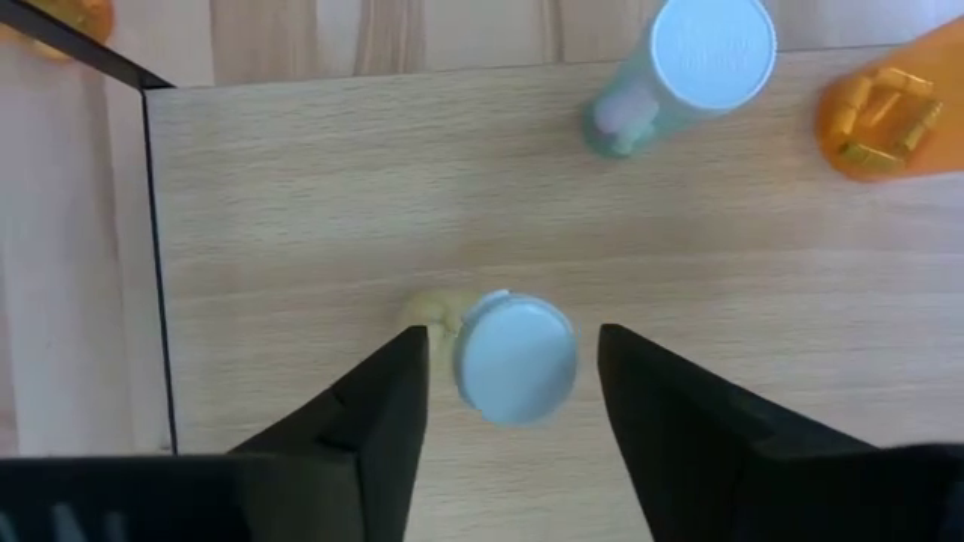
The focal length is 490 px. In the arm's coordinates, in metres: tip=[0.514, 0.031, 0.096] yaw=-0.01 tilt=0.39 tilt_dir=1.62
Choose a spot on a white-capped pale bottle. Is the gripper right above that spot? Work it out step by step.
White-capped pale bottle: pixel (515, 359)
Where the gripper would land: (525, 350)
Offset right in the picture ~ -0.003 m
Offset up in the picture ~ -0.001 m
Picture right, in the arm's axes = (cos(yaw), sin(yaw)) = (cos(-0.01), sin(-0.01)) = (1.000, -0.010)
Picture up, in the arm's axes = (-sin(yaw), cos(yaw)) = (0.010, 1.000)
Move = offset right * picture right + offset up * picture up = -0.003 * (1.000, -0.010) + (-0.001) * (0.010, 1.000) = (-0.003, -0.001) m
Target = tip + move = (0.514, 0.031) + (-0.003, -0.001) = (0.511, 0.030) m
Distance to move = sqrt((-0.003)**2 + (-0.001)**2) = 0.003 m
Lined up (within 0.02 m)? 0.003 < 0.02, so yes
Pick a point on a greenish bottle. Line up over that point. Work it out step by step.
Greenish bottle: pixel (686, 68)
Where the gripper would land: (525, 350)
Offset right in the picture ~ 0.031 m
Offset up in the picture ~ 0.059 m
Picture right, in the arm's axes = (cos(yaw), sin(yaw)) = (cos(-0.01), sin(-0.01)) = (1.000, -0.010)
Picture up, in the arm's axes = (-sin(yaw), cos(yaw)) = (0.010, 1.000)
Move = offset right * picture right + offset up * picture up = 0.031 * (1.000, -0.010) + 0.059 * (0.010, 1.000) = (0.032, 0.059) m
Target = tip + move = (0.514, 0.031) + (0.032, 0.059) = (0.546, 0.090) m
Distance to move = sqrt(0.032**2 + 0.059**2) = 0.067 m
Lined up before moving (within 0.02 m)? 0.067 >= 0.02, so no
